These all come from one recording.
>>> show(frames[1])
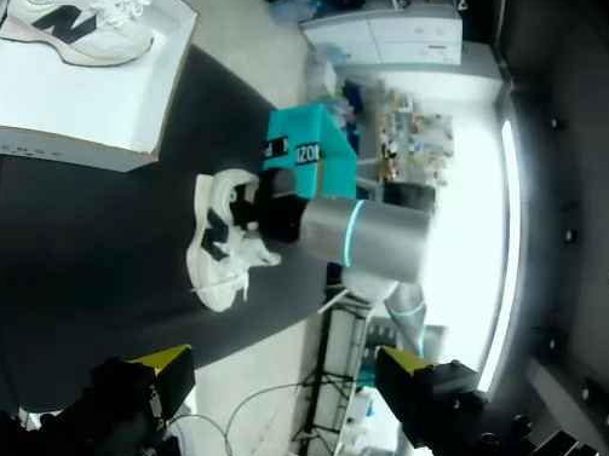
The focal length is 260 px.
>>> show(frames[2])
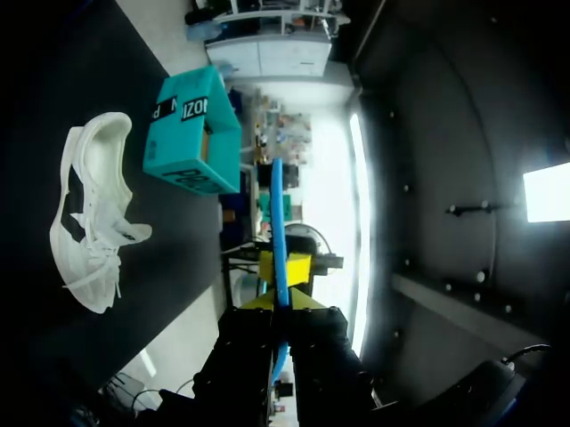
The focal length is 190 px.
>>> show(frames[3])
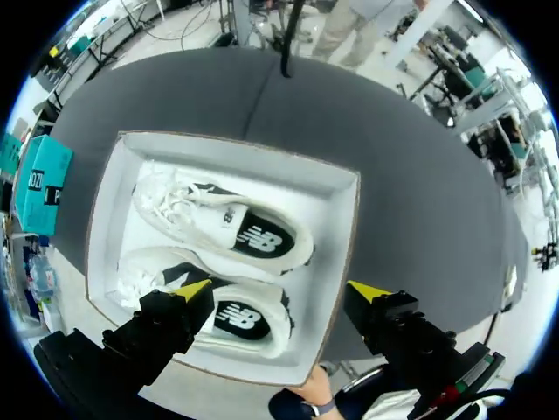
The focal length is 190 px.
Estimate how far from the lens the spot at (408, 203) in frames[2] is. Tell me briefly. Approximately 274 cm.
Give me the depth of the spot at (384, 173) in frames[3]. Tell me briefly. 33 cm, roughly.
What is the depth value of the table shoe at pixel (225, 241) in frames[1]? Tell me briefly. That's 44 cm.
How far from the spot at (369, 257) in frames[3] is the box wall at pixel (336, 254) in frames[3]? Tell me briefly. About 12 cm.
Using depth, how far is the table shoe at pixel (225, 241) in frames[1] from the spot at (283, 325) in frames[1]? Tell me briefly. Around 52 cm.
